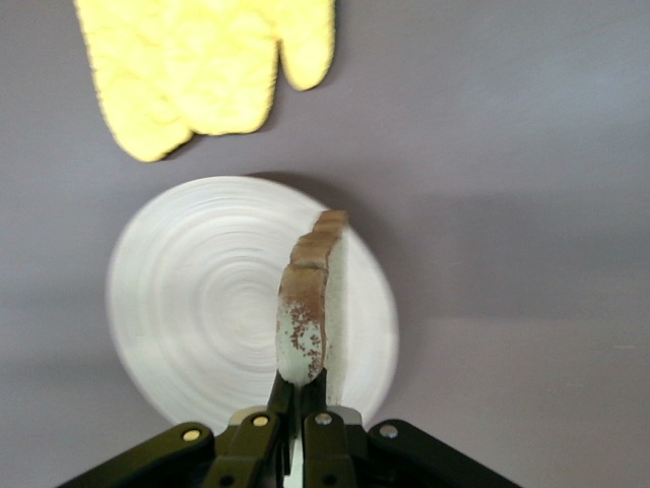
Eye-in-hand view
how far is it the plate seen at (204, 315) to the spot at pixel (507, 233)
A rough figure will do.
I get 302mm.
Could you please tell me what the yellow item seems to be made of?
It seems to be made of a soft, fuzzy fabric.
Under 200mm from the camera, the toast seen at (311, 305)? Reply YES or NO.
YES
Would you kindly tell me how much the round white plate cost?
I'm sorry, but I can't tell the plate's price from a photo.
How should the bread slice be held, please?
Gently, without squeezing too hard.
